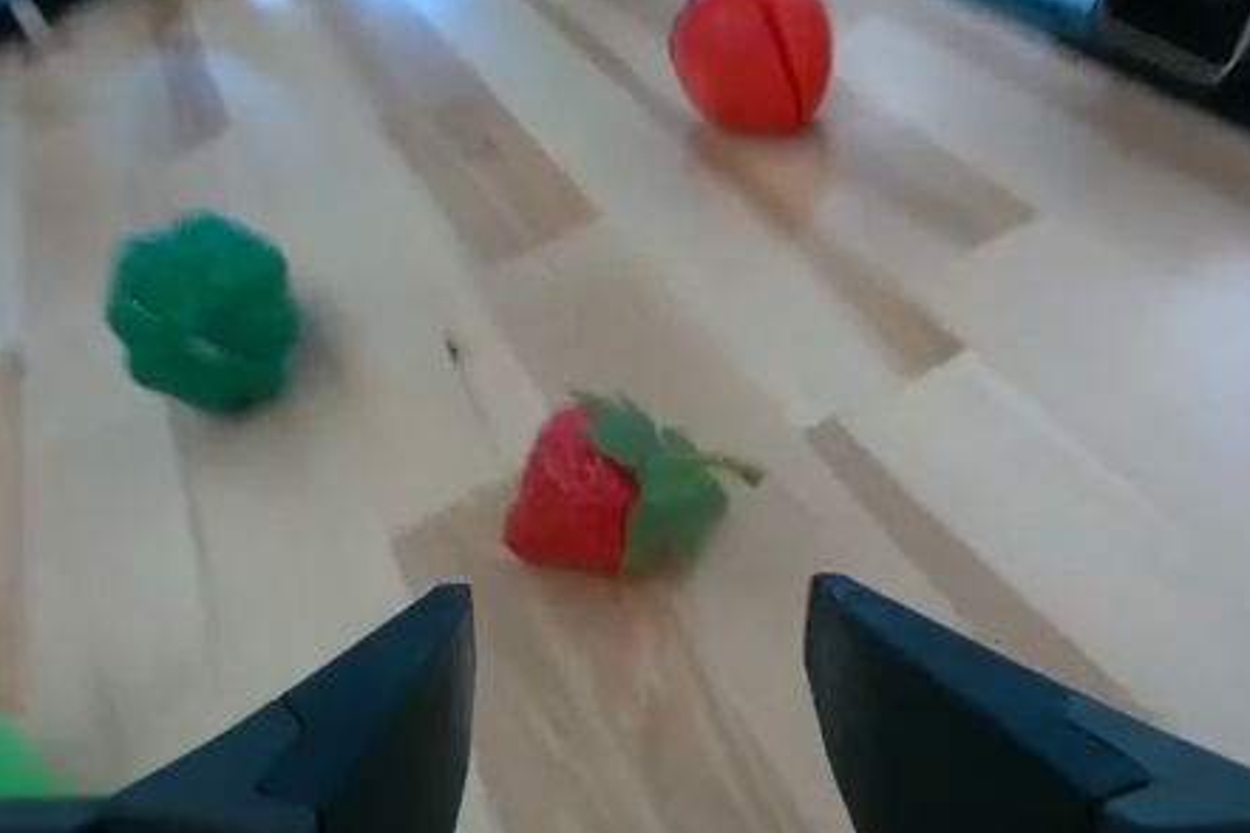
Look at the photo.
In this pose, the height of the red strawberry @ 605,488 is 30mm.
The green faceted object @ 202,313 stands 45mm high.
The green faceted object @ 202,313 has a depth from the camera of 223mm.
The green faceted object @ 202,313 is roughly 42mm across.
